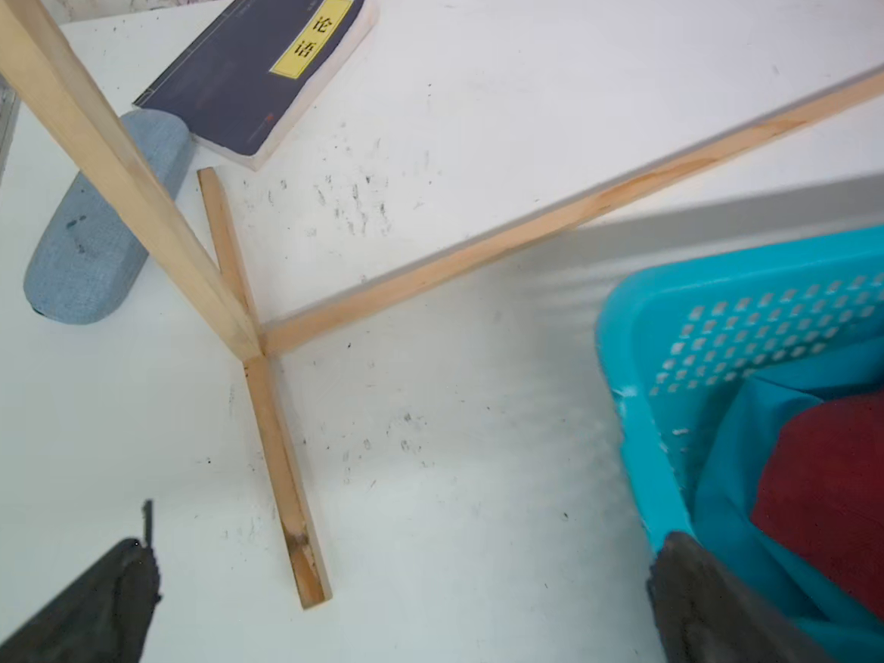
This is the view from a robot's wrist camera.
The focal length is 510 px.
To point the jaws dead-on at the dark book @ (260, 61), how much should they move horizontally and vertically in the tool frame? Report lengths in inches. 4.7 left and 1.7 up
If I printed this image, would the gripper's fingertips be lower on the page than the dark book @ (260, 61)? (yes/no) yes
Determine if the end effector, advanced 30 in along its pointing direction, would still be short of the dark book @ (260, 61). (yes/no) no
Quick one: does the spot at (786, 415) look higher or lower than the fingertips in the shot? higher
